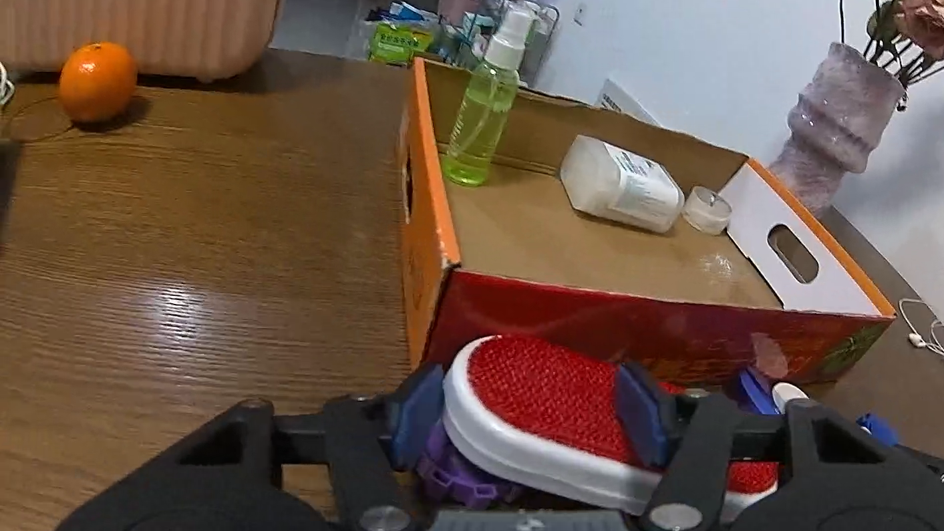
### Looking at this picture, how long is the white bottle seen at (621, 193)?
~10.1 cm

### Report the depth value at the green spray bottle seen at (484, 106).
~31.5 cm

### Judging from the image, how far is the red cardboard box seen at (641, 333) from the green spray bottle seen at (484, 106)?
~18.6 cm

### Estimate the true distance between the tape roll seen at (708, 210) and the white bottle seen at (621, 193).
~11.8 cm

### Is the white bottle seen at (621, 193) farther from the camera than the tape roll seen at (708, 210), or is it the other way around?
The tape roll

